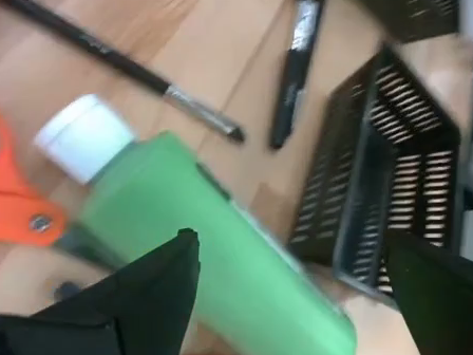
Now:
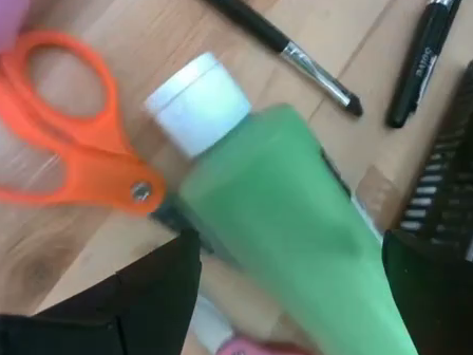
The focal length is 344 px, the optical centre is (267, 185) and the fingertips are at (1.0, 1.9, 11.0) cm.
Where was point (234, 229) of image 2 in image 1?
[131, 236]
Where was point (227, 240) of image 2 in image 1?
[125, 248]
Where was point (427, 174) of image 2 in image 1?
[311, 184]
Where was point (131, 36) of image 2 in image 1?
[22, 89]
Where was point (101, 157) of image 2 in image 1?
out of view
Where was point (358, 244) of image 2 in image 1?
[244, 243]
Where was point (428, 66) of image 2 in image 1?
[295, 98]
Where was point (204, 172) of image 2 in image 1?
[95, 194]
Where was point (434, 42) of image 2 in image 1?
[297, 80]
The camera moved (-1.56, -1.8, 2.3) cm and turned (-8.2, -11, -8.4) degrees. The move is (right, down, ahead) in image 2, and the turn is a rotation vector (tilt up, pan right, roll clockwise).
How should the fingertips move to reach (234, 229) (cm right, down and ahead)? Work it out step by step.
Match in image 1: (131, 236)
Lens distortion: small
Corrected for the turn = (131, 236) rotated by (8.2, 11, 8.4) degrees = (201, 171)
Shift in y = 171 − 229 = -58 px
Pixels from centre = 171 − 185 = -14 px
Depth = (focal length × move down − pixels from centre × move ahead) / shift = (344 × (-1.8) − (-14) × 2.3) / (-58) = (-619.2 − (-32.2)) / (-58) = -587 / (-58) = 10.1 cm
Right of the camera = (x − centre x) × depth / focal length = (234 − 267) × 10.1 / 344 = -1.0 cm
Down from the camera = (y − centre y) × depth / focal length = (229 − 185) × 10.1 / 344 = 1.3 cm
From the fingertips = (right, down, depth) − fingertips = (-1.0, 1.3, 10.1) − (1.0, 1.9, 11.0) = (-2.0, -0.6, -0.9) cm
Would the fingertips close on that exact spot? yes
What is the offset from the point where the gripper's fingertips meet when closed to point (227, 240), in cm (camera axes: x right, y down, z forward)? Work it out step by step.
Match in image 1: (125, 248)
Lens distortion: small
Corrected for the turn = (125, 248) rotated by (8.2, 11, 8.4) degrees = (195, 181)
Shift in y = 181 − 240 = -59 px
Pixels from centre = 181 − 185 = -4 px
Depth = (focal length × move down − pixels from centre × move ahead) / shift = (344 × (-1.8) − (-4) × 2.3) / (-59) = (-619.2 − (-9.2)) / (-59) = -610 / (-59) = 10.3 cm
Right of the camera = (x − centre x) × depth / focal length = (227 − 267) × 10.3 / 344 = -1.2 cm
Down from the camera = (y − centre y) × depth / focal length = (240 − 185) × 10.3 / 344 = 1.6 cm
From the fingertips = (right, down, depth) − fingertips = (-1.2, 1.6, 10.3) − (1.0, 1.9, 11.0) = (-2.2, -0.3, -0.7) cm
Would the fingertips close on that exact spot? maybe
